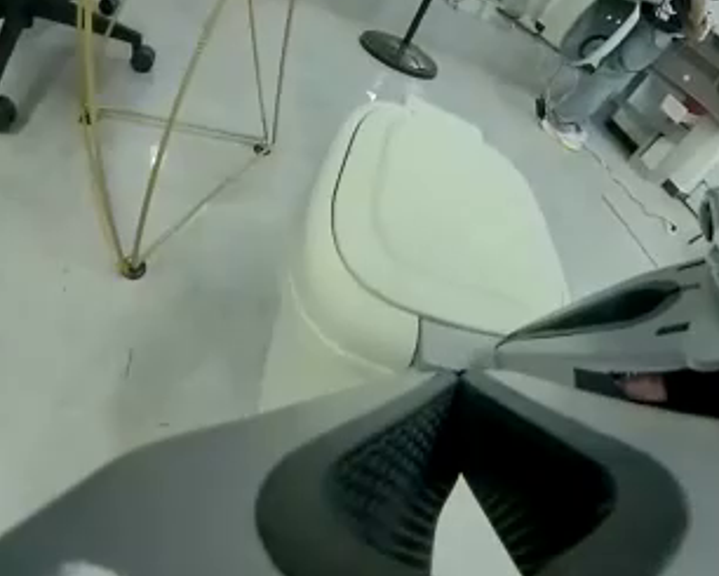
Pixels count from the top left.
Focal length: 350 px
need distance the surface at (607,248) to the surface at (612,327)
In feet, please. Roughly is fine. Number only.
4
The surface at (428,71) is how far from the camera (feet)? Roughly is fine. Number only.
5
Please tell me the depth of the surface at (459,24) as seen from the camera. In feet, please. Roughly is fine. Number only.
5
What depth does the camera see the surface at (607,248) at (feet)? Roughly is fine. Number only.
4
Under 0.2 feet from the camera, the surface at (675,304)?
No
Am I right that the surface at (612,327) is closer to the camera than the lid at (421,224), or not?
Yes
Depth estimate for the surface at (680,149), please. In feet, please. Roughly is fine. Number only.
6
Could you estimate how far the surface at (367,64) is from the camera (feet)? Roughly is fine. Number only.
4
